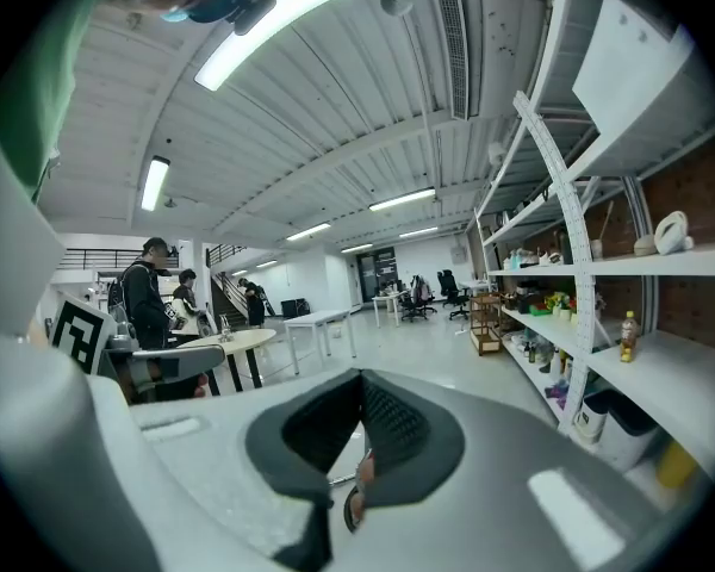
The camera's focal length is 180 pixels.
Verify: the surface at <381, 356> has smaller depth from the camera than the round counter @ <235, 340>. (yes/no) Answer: No.
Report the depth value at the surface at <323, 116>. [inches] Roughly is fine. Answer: Estimated at 56 inches.
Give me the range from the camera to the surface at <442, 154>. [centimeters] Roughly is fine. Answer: 219 centimeters from the camera.
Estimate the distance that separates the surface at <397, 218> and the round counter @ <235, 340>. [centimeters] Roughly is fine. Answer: Close to 468 centimeters.
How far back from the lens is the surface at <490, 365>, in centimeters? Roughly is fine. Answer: Close to 160 centimeters.
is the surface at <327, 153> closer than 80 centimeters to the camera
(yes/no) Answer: No.
